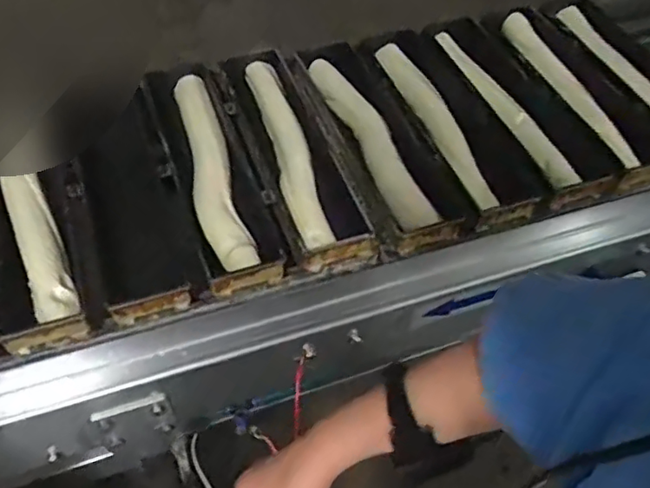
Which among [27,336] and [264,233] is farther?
[264,233]

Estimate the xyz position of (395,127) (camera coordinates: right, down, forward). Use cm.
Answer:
(10.1, -16.8, 88.2)

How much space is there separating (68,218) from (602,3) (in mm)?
1016

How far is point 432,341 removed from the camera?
0.831 m

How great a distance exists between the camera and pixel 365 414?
1.610 feet

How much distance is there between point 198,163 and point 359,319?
30.7cm

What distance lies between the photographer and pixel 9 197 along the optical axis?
74.4 cm

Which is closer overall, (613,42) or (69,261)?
(69,261)

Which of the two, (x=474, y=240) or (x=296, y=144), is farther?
(x=296, y=144)

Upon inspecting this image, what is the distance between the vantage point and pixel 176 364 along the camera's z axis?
27.42 inches

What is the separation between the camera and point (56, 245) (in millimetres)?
720

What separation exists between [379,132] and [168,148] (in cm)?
30.0

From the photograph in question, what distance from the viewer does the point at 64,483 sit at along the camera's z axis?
1.158 meters

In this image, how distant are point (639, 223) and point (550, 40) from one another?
443 mm

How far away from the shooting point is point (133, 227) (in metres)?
0.742

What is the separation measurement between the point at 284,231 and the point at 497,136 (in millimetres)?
360

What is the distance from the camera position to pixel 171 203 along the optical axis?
76.7cm

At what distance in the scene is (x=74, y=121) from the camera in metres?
0.799

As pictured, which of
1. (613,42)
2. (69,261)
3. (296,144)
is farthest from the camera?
(613,42)

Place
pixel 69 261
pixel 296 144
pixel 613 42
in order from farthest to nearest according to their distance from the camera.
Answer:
pixel 613 42 → pixel 296 144 → pixel 69 261

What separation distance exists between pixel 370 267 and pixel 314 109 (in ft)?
0.977

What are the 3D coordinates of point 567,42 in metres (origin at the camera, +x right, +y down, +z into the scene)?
(0.435, -0.361, 1.099)

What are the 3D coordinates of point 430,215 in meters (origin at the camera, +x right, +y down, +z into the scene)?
(0.133, -0.036, 0.774)
